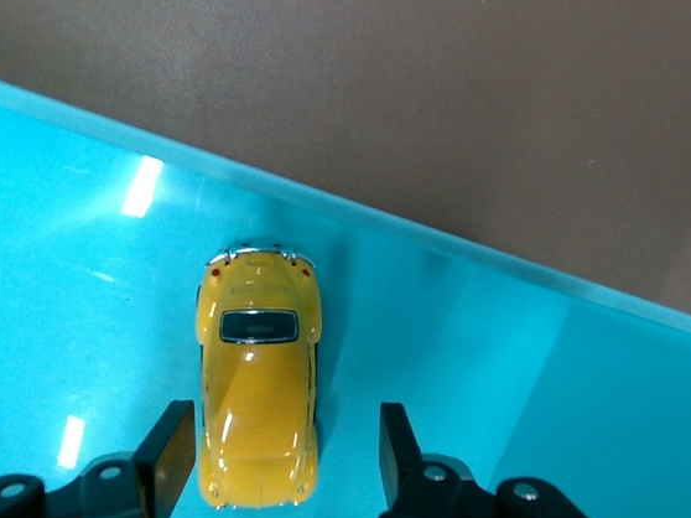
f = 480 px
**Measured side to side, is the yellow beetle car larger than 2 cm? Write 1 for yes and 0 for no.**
1

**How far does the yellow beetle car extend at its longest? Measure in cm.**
Physically, the yellow beetle car is about 9.5 cm in length.

